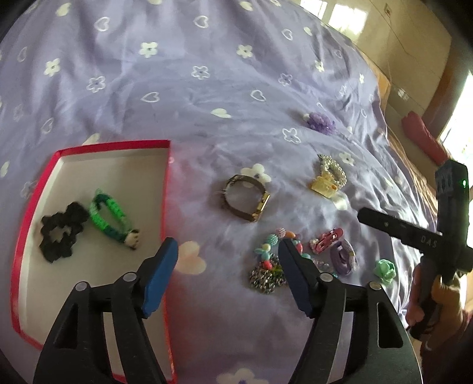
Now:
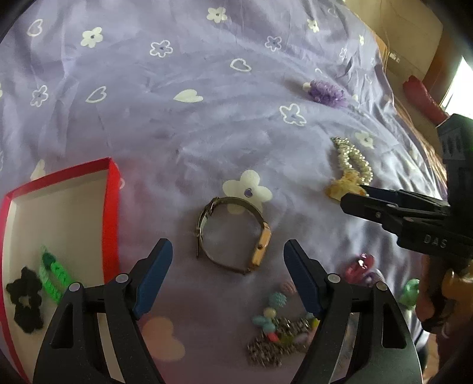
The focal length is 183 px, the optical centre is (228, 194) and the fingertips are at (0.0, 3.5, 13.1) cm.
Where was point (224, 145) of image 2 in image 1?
[243, 147]
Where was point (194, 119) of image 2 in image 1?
[224, 128]
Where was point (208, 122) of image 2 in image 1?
[234, 132]
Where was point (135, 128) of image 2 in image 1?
[183, 126]
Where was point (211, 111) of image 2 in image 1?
[236, 125]
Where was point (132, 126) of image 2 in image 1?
[180, 124]
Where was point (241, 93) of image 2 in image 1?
[256, 116]
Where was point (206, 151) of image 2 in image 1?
[232, 149]
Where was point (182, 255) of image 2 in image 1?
[211, 205]
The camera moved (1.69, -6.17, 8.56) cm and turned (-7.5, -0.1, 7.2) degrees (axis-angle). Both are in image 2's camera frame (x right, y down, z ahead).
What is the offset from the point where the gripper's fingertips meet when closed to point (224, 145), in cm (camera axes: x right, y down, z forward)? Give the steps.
In image 1: (243, 147)
Lens distortion: small
Without the rotation = (243, 147) rotated by (7.5, 0.1, -7.2) degrees = (236, 119)
Shift in y = 119 - 145 = -26 px
Pixels from centre = 119 - 194 = -75 px
Depth = (focal length * move down - pixels from centre * move ahead) / shift = (183 * (-6.17) - (-75) * 8.56) / (-26) = (-1129.11 - (-642)) / (-26) = -487.11 / (-26) = 18.7 cm
Right of the camera ~ -0.4 cm
Down from the camera ~ -5.2 cm
Offset = (right, down, depth) - fingertips = (-0.4, -5.2, 18.7) - (0.0, 3.5, 13.1) = (-0.4, -8.7, 5.6) cm
Between the fingers? no
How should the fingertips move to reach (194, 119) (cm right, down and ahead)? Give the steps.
In image 1: (224, 128)
Lens distortion: too large to triangulate
Estimated depth ~ 19.3 cm
Right of the camera ~ -3.9 cm
Down from the camera ~ -8.6 cm
Offset = (right, down, depth) - fingertips = (-3.9, -8.6, 19.3) - (0.0, 3.5, 13.1) = (-3.9, -12.1, 6.2) cm
Between the fingers? no
